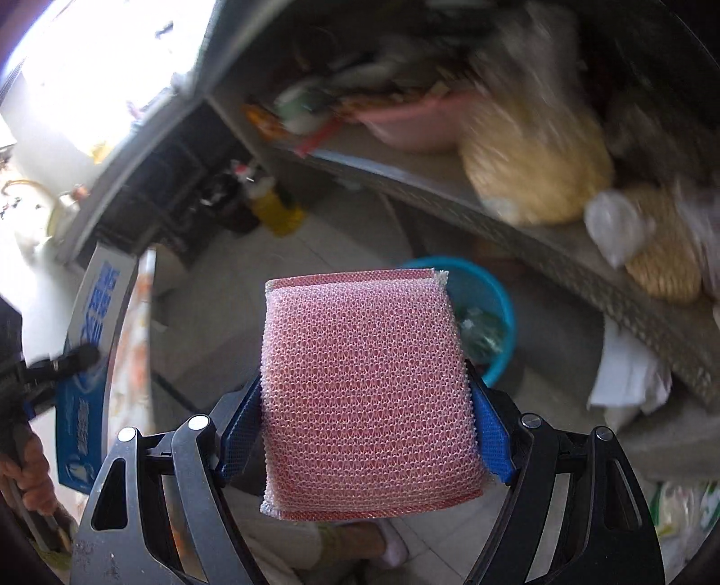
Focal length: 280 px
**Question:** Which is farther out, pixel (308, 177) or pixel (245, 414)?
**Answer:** I'd go with pixel (308, 177).

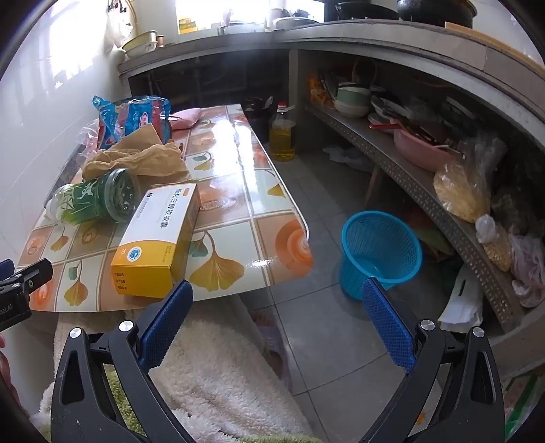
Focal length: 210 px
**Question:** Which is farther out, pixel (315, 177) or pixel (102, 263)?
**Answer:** I'd go with pixel (315, 177).

